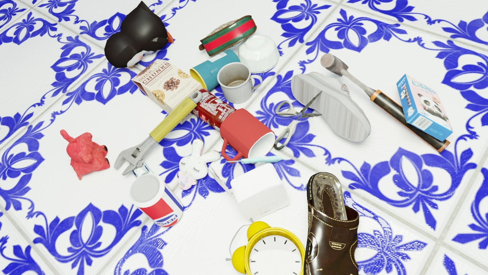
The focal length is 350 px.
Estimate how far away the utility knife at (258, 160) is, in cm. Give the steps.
Opposite edges: (226, 161), (282, 159)
Actual size across the line of sight ≈ 12.0 cm
Size in pixels = √((282 - 226)² + (161 - 159)²) = 56 px
Depth = focal length · actual size / size in pixels = 350 · 12.0 / 56 = 75.0 cm
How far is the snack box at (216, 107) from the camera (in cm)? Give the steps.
Opposite edges: (199, 90), (233, 112)
Actual size across the line of sight ≈ 9.8 cm
Size in pixels = √((233 - 199)² + (112 - 90)²) = 40 px
Depth = focal length · actual size / size in pixels = 350 · 9.8 / 40 = 85.8 cm
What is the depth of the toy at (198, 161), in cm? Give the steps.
Opposite edges: (213, 150), (185, 190)
Actual size across the line of sight ≈ 11.0 cm
Size in pixels = √((213 - 185)² + (190 - 150)²) = 49 px
Depth = focal length · actual size / size in pixels = 350 · 11.0 / 49 = 78.6 cm
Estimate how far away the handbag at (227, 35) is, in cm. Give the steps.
Opposite edges: (199, 50), (253, 20)
Actual size across the line of sight ≈ 17.1 cm
Size in pixels = √((253 - 199)² + (50 - 20)²) = 62 px
Depth = focal length · actual size / size in pixels = 350 · 17.1 / 62 = 96.5 cm
